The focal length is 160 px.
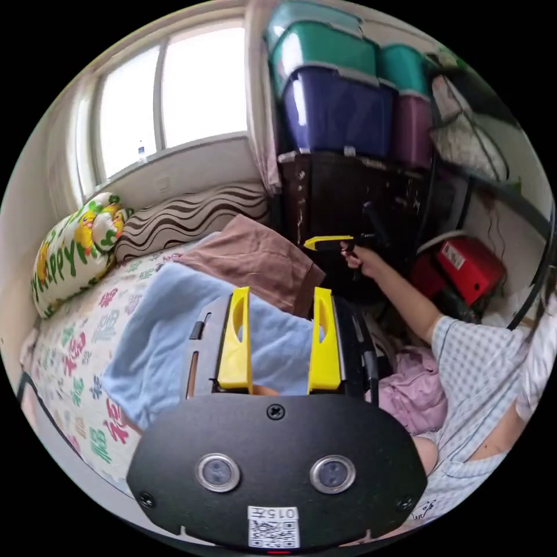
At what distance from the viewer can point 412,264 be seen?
592 mm
